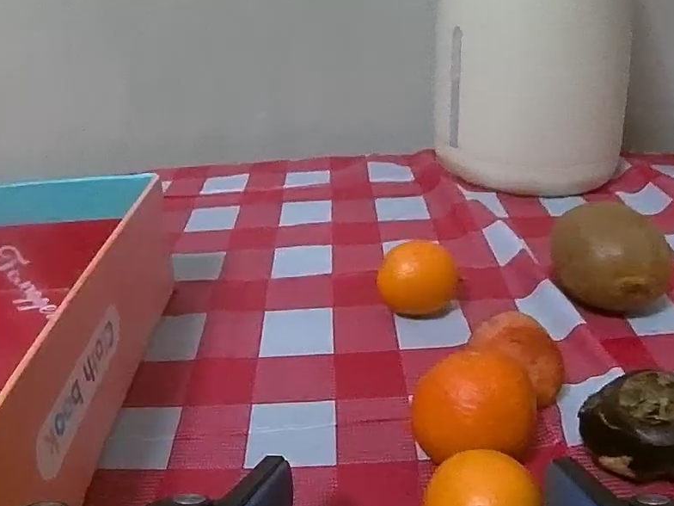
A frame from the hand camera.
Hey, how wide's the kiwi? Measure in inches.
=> ~2.2 inches
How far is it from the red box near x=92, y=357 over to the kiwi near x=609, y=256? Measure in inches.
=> ~7.8 inches
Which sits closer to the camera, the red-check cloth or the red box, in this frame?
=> the red box
